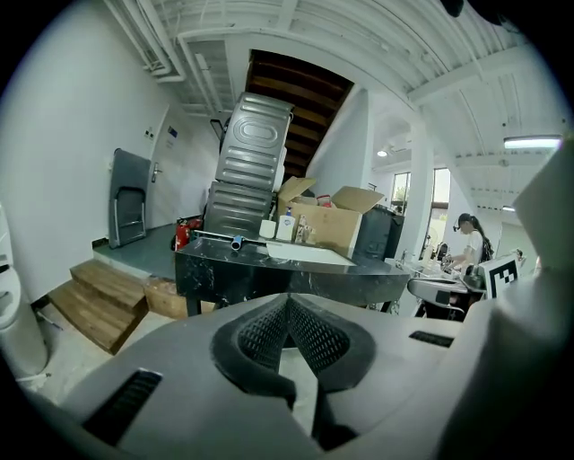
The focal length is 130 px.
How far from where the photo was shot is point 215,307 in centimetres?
77.1

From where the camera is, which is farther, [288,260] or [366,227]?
[366,227]

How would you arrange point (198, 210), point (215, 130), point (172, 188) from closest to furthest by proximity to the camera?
1. point (172, 188)
2. point (215, 130)
3. point (198, 210)

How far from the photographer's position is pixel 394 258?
1657 millimetres

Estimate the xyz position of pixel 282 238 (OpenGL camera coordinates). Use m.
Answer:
(-0.033, -0.056, -0.825)

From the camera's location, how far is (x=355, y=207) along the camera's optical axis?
107.4 cm

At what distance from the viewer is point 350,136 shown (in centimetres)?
147.2

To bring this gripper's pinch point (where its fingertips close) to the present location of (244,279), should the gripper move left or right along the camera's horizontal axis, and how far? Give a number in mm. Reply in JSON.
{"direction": "left", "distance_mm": 137}

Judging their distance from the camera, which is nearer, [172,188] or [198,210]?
[172,188]

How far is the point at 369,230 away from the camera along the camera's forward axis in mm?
1445

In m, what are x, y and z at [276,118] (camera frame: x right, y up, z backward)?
(-0.094, 0.969, -0.985)

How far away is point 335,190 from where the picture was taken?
1677 millimetres

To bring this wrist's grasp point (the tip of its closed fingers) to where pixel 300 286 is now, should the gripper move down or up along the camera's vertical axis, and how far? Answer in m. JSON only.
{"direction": "down", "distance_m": 0.131}

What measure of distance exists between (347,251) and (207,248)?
843 mm

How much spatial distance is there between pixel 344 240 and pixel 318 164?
187.1 centimetres

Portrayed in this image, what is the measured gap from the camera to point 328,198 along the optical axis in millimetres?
1031

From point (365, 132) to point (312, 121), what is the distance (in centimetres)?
88.7

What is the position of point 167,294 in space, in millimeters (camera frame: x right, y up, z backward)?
(-938, -506, -792)

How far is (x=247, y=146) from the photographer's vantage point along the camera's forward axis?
984 millimetres

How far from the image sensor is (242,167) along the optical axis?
1.007 meters

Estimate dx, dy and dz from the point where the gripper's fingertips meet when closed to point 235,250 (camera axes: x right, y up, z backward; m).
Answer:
(-0.196, -0.022, -0.360)

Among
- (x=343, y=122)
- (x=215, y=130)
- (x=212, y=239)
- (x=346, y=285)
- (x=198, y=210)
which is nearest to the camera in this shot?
(x=346, y=285)

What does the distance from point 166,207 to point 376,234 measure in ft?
11.810

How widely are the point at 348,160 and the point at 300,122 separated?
1.024 meters

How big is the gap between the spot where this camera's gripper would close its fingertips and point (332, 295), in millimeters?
422

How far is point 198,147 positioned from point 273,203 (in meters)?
3.096

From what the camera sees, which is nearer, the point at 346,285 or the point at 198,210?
the point at 346,285
